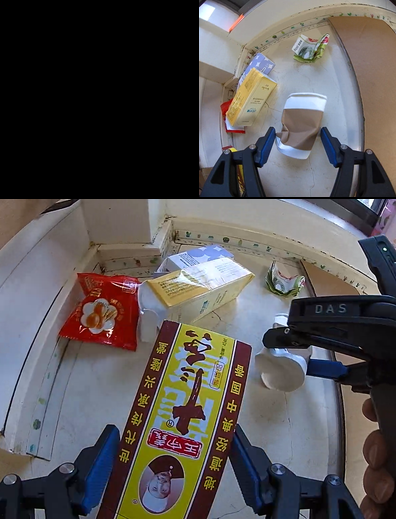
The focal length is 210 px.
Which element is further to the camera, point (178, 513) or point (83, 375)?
point (83, 375)

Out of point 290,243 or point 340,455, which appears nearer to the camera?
point 340,455

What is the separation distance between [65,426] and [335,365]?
11.08 inches

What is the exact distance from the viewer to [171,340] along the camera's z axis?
124 mm

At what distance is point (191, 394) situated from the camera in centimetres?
11.1

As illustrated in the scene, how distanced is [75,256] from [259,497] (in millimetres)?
276

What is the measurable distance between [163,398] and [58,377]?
15.0 cm

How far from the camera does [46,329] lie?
16.5 cm

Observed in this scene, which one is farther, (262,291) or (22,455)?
(262,291)

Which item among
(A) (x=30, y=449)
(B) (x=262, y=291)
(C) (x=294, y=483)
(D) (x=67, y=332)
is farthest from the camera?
(B) (x=262, y=291)

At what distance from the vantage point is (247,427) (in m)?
0.198

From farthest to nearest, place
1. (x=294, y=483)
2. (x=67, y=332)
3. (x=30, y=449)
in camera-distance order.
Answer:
(x=67, y=332), (x=30, y=449), (x=294, y=483)

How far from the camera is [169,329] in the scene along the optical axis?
12.7 cm

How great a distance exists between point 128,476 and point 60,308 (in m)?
0.185

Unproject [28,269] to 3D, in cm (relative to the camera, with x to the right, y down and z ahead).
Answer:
(-14.1, -8.3, 12.2)

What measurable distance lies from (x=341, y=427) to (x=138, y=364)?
250mm

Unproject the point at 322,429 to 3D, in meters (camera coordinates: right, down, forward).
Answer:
(0.148, 0.078, 0.201)

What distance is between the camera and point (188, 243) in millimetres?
302

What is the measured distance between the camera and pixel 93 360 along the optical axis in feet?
0.650

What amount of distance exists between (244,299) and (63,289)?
0.726 feet

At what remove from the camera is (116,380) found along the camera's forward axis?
191 millimetres

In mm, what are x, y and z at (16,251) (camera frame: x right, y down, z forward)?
(-137, -92, 100)

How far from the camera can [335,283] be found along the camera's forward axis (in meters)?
0.321
